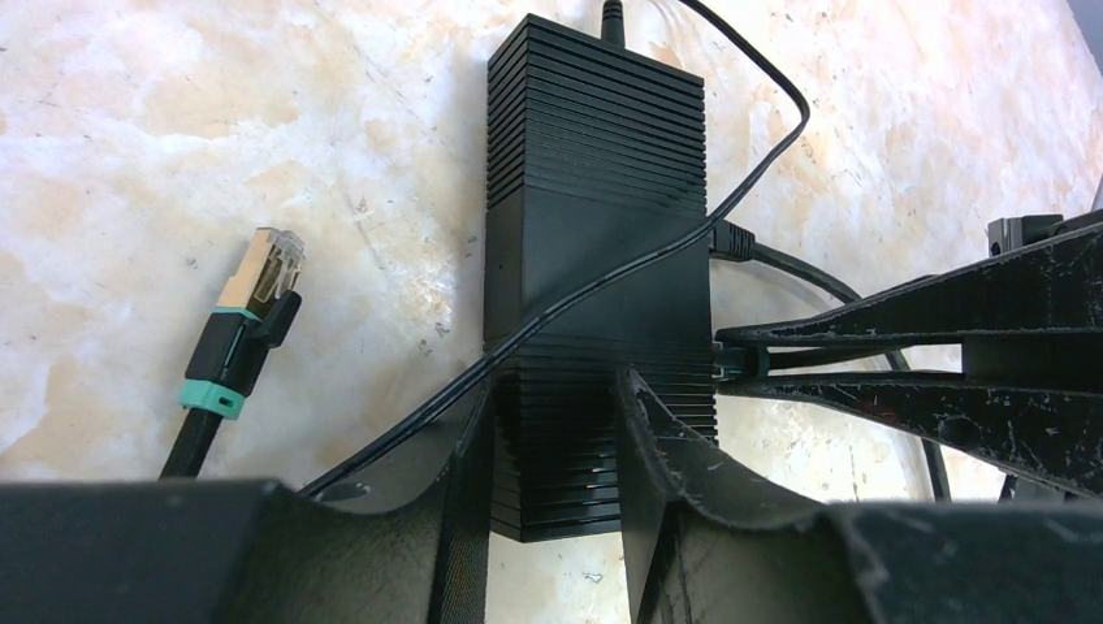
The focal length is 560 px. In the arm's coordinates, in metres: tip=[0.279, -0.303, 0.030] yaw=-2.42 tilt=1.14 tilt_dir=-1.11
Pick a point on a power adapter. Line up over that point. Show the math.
Power adapter: at (595, 111)
Spot straight below the gripper: (560, 384)
Gap right in the image ≈ 0.002 m
Gap up in the image ≈ 0.073 m
Image right, in the arm's axes = (cos(yaw), sin(yaw)) = (cos(-2.42), sin(-2.42)) = (-0.751, -0.661)
Image up, in the arm's axes = (-sin(yaw), cos(yaw)) = (0.661, -0.751)
Move = gap right × image right + gap up × image up = 0.002 × (-0.751, -0.661) + 0.073 × (0.661, -0.751) = (0.047, -0.056) m
Goal = tip + move = (0.279, -0.303) + (0.047, -0.056) = (0.326, -0.359) m
Distance to move = √(0.047² + (-0.056)²) = 0.073 m
Already lined up (within 0.02 m)? 0.073 ≥ 0.02, so no
